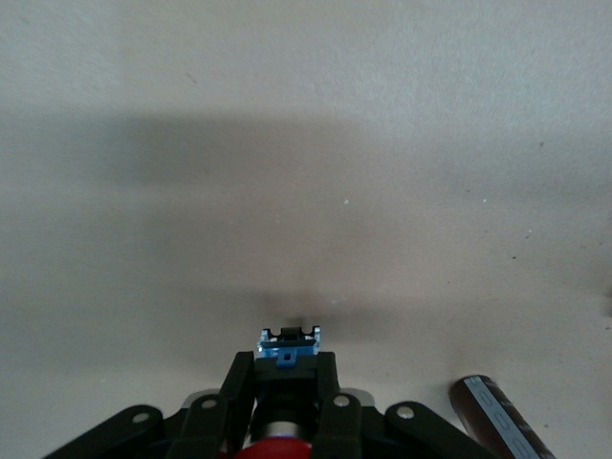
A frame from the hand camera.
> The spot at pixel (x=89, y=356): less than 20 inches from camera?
yes
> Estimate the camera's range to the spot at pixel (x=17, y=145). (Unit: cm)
The distance from the camera to the spot at pixel (x=17, y=145) is 17.5 centimetres.
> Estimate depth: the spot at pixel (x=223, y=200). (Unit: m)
From where the picture was taken, the spot at pixel (x=223, y=200) is about 0.183 metres away.
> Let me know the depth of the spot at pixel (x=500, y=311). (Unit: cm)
Measured from the camera, the spot at pixel (x=500, y=311) is 20.1 centimetres away.
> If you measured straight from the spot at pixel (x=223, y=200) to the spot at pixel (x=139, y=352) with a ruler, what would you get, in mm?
Straight-line distance, the spot at pixel (x=223, y=200) to the spot at pixel (x=139, y=352): 106 millimetres.
